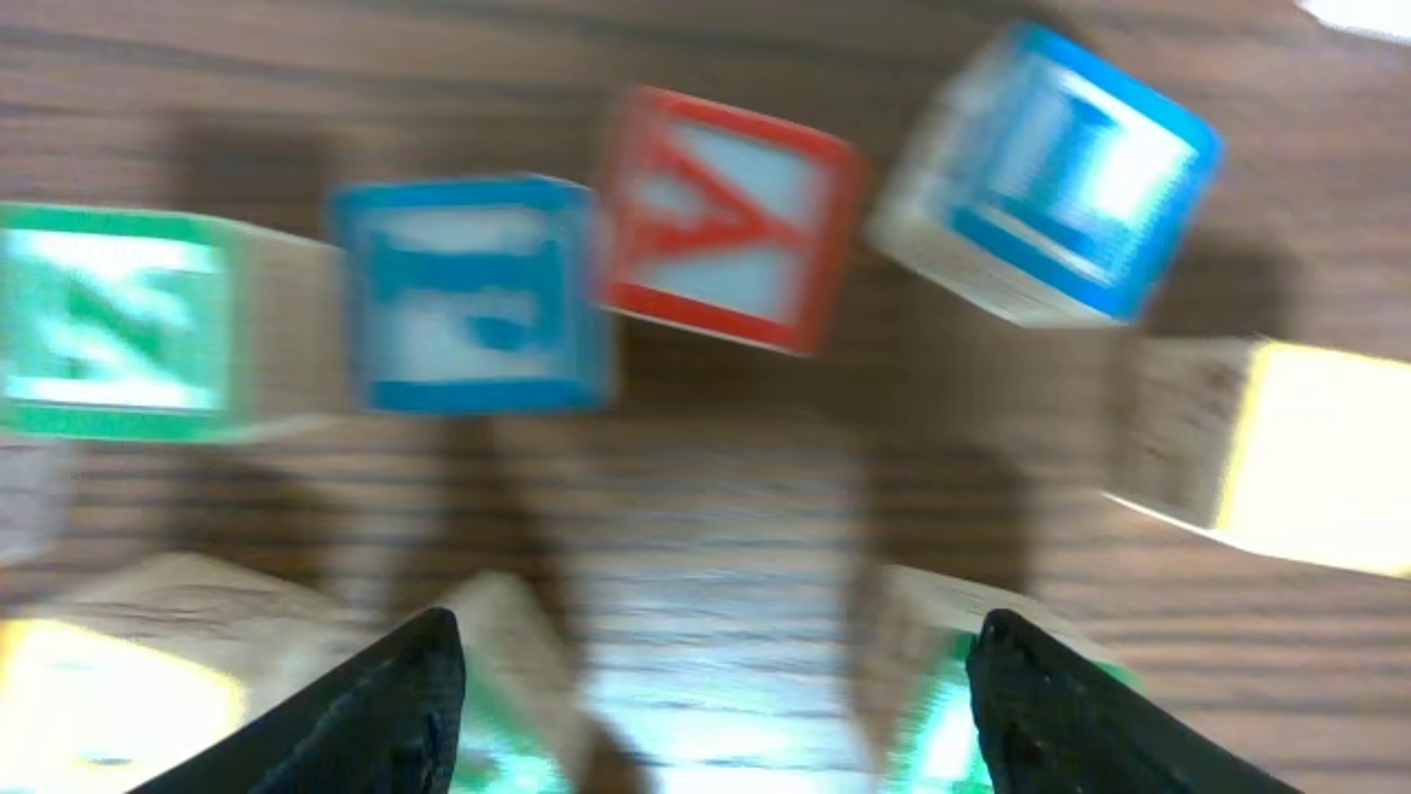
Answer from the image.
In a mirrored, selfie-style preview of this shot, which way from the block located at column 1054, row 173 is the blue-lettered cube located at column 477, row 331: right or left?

right

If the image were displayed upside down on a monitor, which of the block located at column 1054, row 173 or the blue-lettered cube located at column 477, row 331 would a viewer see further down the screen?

the block

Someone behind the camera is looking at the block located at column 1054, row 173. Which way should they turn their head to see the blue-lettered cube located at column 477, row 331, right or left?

left

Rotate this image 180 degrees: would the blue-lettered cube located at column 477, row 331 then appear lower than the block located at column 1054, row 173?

no

